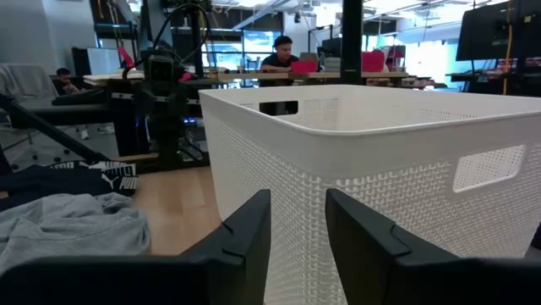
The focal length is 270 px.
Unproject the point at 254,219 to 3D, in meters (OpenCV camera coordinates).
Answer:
(-0.005, 0.018, 0.077)

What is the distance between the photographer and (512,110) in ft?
0.947

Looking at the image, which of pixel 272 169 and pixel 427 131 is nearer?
pixel 427 131

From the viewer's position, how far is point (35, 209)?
466mm

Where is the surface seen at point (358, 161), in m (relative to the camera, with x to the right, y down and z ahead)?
(0.042, 0.003, 0.134)

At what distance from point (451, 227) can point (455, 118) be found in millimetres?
211

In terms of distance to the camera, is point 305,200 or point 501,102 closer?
point 305,200

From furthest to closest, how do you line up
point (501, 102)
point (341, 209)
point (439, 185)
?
point (501, 102) > point (439, 185) > point (341, 209)

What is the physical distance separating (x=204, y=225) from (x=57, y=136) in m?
0.449

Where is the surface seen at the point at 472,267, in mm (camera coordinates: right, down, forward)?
(28, 16, 38)

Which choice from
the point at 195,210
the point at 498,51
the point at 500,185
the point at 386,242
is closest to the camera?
the point at 386,242

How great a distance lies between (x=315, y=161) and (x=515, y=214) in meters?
0.211

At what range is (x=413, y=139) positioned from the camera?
5.58 inches

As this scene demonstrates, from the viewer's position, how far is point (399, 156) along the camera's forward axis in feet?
0.468

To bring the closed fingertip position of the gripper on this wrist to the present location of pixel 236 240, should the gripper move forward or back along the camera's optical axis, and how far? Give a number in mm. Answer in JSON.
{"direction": "back", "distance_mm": 44}

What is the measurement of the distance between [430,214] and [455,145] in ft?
0.152

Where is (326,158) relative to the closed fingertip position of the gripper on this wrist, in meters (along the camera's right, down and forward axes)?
(0.016, -0.016, 0.026)

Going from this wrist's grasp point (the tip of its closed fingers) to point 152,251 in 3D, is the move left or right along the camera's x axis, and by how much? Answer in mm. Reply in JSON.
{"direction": "left", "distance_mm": 190}

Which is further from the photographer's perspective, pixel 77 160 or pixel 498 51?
pixel 498 51

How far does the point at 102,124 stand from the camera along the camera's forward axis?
1.073 metres

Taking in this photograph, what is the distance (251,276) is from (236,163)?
0.209 m

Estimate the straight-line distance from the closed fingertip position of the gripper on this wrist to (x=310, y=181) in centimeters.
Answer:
4.0

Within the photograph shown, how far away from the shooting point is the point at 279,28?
497.9cm

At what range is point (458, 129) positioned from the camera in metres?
0.154

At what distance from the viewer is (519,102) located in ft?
0.930

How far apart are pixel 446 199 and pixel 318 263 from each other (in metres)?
0.093

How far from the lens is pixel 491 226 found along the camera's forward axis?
21.8cm
